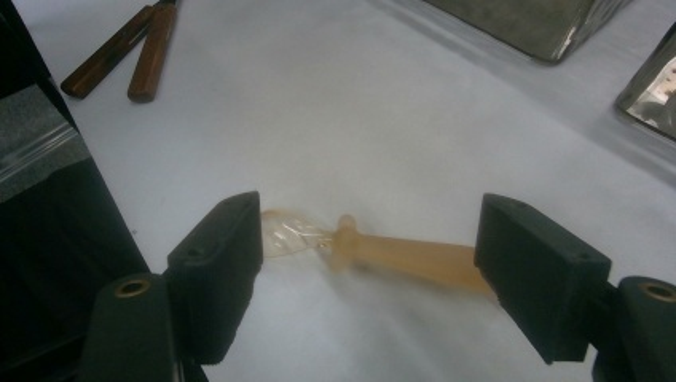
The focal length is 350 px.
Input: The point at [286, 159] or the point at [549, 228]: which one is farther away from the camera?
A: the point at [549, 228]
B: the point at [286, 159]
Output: B
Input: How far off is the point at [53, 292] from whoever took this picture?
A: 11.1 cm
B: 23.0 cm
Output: B
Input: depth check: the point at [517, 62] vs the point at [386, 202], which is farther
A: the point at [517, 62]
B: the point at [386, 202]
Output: A
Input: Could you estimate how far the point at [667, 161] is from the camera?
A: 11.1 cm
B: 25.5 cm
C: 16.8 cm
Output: C
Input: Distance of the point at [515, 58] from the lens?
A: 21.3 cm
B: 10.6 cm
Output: A
